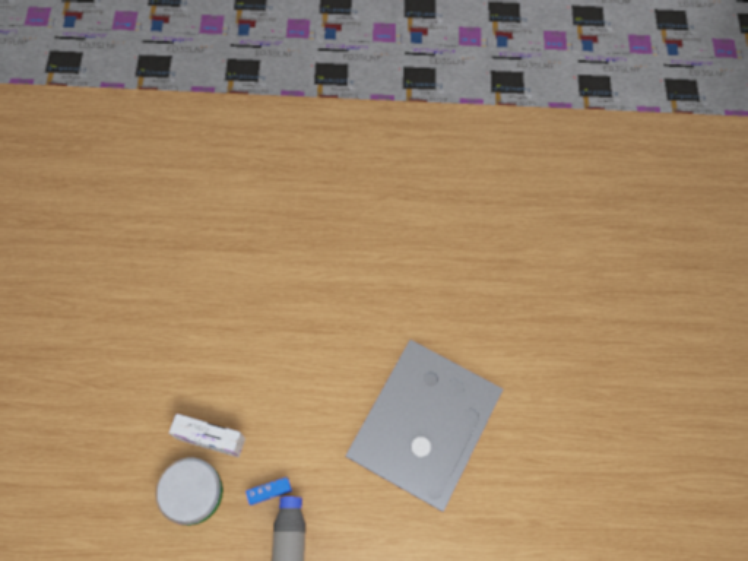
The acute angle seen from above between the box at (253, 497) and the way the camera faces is 66 degrees.
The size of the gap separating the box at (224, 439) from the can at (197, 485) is 1.9 cm.
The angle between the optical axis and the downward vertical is 21 degrees.
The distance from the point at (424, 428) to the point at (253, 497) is 25.0 cm.
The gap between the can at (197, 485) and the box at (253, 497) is 3.2 cm.
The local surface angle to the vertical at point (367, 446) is 90 degrees.
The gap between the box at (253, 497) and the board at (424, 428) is 8.3 cm.
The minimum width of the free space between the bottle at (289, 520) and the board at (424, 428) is 8.1 cm.
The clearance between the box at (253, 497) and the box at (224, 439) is 4.9 cm.
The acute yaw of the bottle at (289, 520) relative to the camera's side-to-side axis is 89 degrees.
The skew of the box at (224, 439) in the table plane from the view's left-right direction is 16 degrees.
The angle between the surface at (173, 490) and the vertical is 90 degrees.
